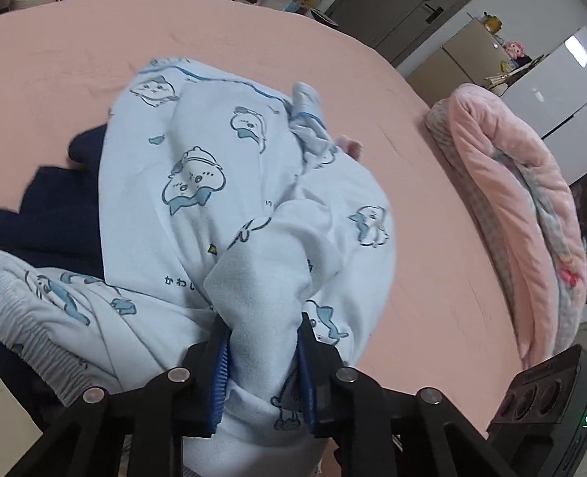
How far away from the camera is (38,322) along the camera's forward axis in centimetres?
7.8

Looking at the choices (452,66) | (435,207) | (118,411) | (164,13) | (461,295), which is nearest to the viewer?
(118,411)

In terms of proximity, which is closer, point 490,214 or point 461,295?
point 461,295

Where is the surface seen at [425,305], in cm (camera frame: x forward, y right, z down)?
(34.0, 17.6, 8.6)

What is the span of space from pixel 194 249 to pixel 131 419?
7.8cm

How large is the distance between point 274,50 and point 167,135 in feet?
1.22

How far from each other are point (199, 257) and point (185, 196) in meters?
0.03

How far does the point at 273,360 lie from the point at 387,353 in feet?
0.67

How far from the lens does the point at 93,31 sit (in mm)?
205

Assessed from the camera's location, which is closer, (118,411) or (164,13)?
(118,411)

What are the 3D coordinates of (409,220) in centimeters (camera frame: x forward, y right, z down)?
(40.6, 17.6, -2.8)

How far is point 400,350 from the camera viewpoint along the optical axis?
0.27 metres

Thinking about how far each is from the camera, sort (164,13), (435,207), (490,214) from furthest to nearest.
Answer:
(490,214)
(435,207)
(164,13)

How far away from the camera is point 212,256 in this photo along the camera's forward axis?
11.9 cm

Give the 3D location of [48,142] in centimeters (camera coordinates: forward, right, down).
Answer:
(14.0, -17.5, -7.3)

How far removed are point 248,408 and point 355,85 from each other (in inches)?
24.87

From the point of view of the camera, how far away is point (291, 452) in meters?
0.09

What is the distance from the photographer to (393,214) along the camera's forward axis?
14.90 inches

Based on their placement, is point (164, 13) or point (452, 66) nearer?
point (164, 13)

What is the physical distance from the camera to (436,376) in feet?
0.98

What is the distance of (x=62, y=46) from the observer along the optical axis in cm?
17.2

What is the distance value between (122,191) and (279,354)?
4.18 inches

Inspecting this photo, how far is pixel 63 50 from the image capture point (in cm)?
17.2
